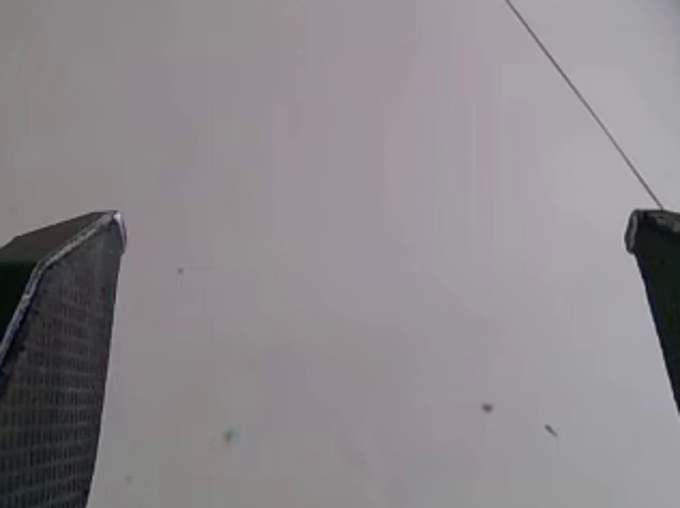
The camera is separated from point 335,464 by 233 mm.
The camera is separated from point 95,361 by 90 mm.
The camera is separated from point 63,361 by 77 mm.
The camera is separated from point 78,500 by 82 mm.
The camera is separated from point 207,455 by 221 mm.
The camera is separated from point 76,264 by 81 mm.
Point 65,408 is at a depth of 77 mm.
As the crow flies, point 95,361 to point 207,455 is 138 mm.
